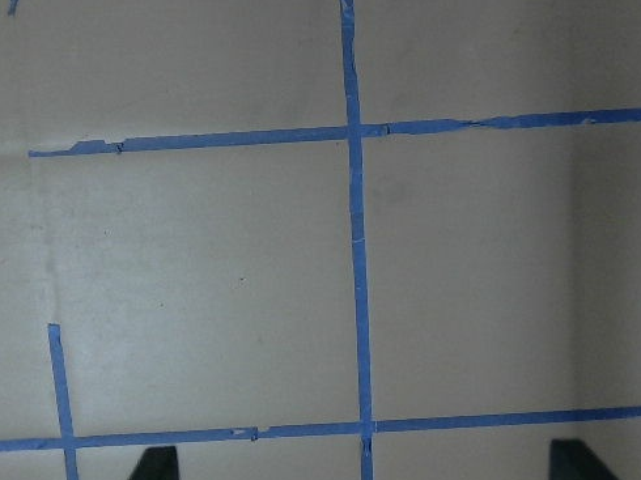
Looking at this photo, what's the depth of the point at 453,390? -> 495 mm
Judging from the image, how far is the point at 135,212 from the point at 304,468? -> 251 mm
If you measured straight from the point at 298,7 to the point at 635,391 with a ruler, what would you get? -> 407 mm
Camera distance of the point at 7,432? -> 499 mm
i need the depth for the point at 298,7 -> 446 mm
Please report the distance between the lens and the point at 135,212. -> 470 mm
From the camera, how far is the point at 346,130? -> 461 mm
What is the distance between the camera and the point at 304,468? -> 506 mm
